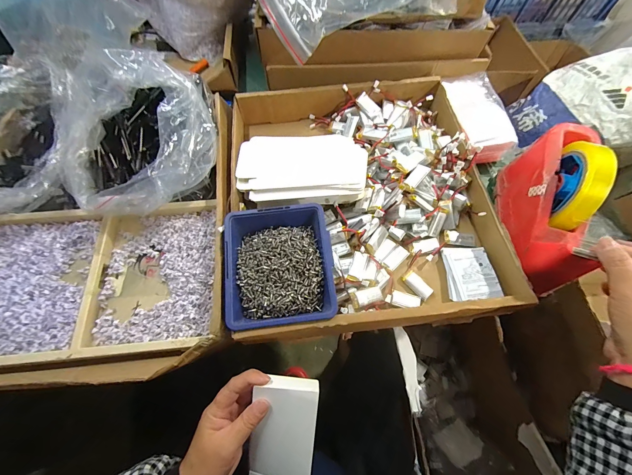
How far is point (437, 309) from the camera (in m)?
0.366
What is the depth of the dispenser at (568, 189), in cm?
34.0
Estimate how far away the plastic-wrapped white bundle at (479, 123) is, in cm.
46.1
